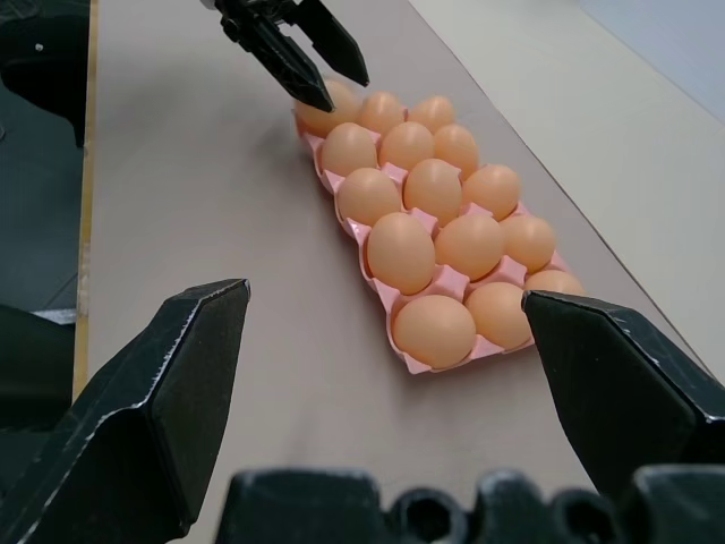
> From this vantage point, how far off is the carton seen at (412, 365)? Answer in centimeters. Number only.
23.0
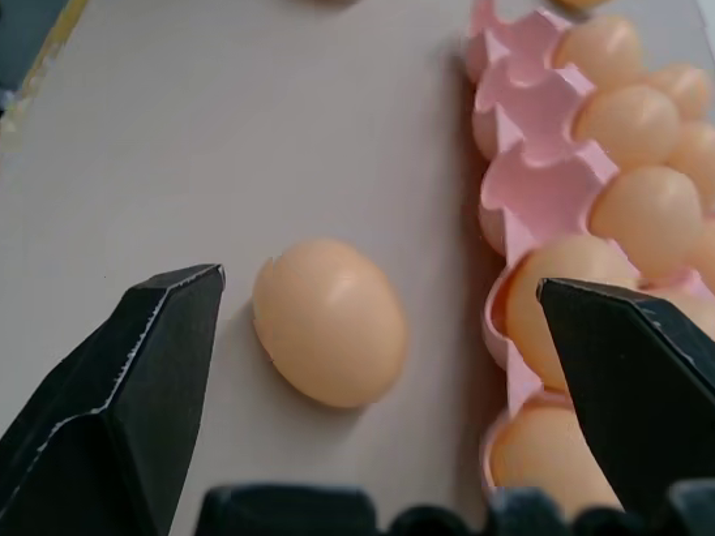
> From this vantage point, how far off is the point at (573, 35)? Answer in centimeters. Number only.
23.5
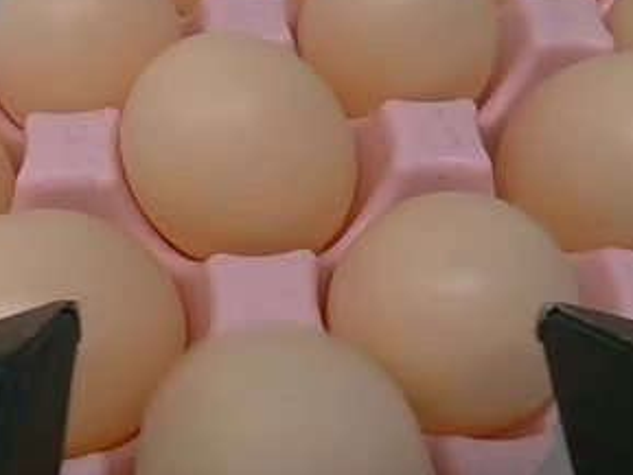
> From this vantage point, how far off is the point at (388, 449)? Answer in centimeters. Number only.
10.2
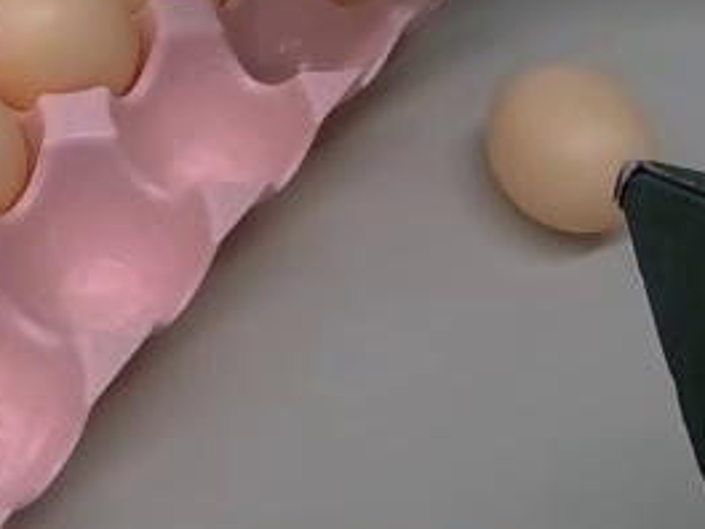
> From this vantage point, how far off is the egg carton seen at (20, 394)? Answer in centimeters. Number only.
21.0
